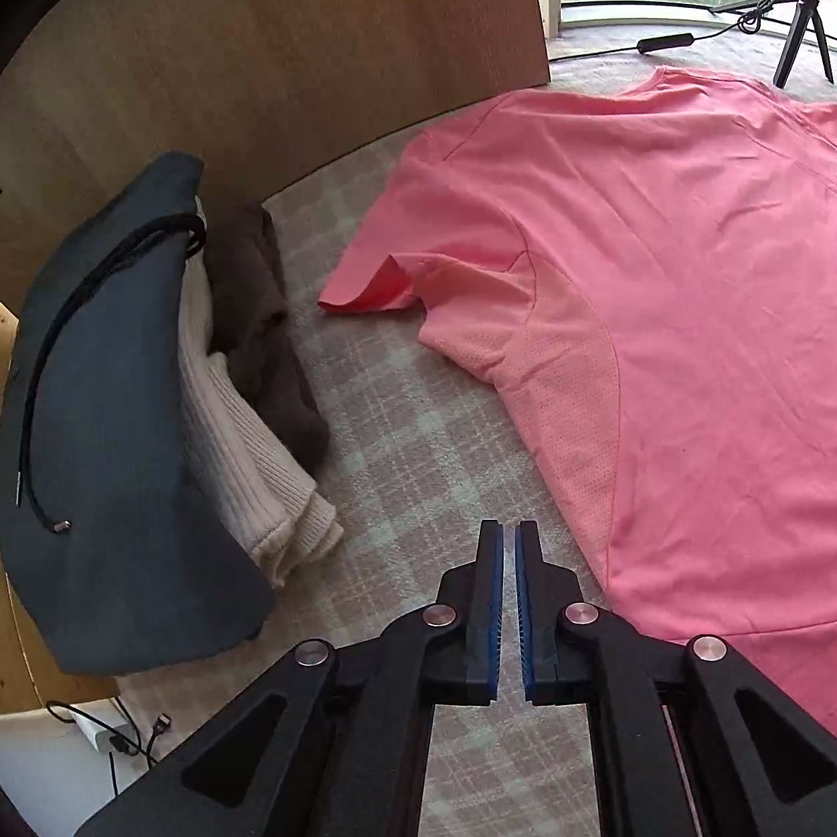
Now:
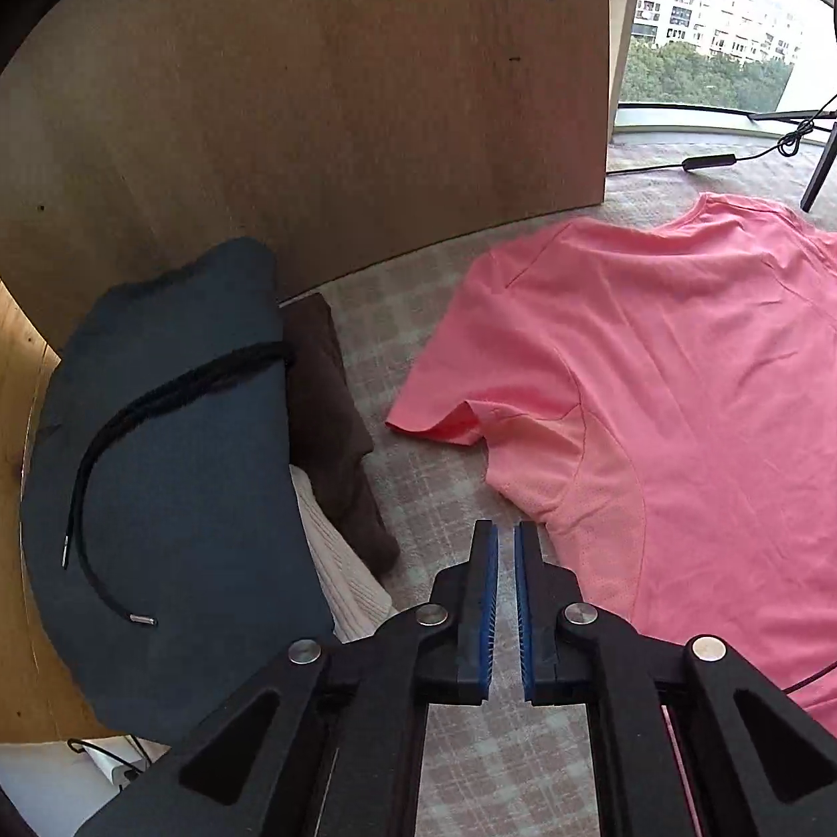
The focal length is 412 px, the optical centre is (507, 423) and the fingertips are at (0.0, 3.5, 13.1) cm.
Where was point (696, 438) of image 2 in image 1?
[672, 281]
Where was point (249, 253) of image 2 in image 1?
[172, 161]
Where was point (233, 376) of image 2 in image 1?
[130, 257]
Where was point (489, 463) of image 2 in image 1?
[424, 323]
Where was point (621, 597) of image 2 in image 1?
[597, 466]
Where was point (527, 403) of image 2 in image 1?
[467, 257]
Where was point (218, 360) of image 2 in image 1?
[118, 246]
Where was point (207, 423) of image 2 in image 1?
[109, 309]
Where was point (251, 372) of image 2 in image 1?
[147, 248]
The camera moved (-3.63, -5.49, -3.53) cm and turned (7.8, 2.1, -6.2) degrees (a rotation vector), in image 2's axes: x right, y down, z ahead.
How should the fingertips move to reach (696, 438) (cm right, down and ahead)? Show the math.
In image 1: (672, 281)
Lens distortion: too large to triangulate
Depth by eye ≈ 27.3 cm
Right of the camera ≈ 13.6 cm
Down from the camera ≈ 1.1 cm
From the fingertips = (right, down, depth) − fingertips = (13.6, 1.1, 27.3) − (0.0, 3.5, 13.1) = (13.6, -2.4, 14.2) cm
Is that point where the fingertips would close? no
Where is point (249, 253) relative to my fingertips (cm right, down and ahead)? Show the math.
In image 1: (172, 161)
Lens distortion: too large to triangulate
Depth by eye ≈ 19.3 cm
Right of the camera ≈ -15.3 cm
Down from the camera ≈ -10.0 cm
From the fingertips = (right, down, depth) − fingertips = (-15.3, -10.0, 19.3) − (0.0, 3.5, 13.1) = (-15.3, -13.5, 6.2) cm
Is that point where the fingertips would close? no
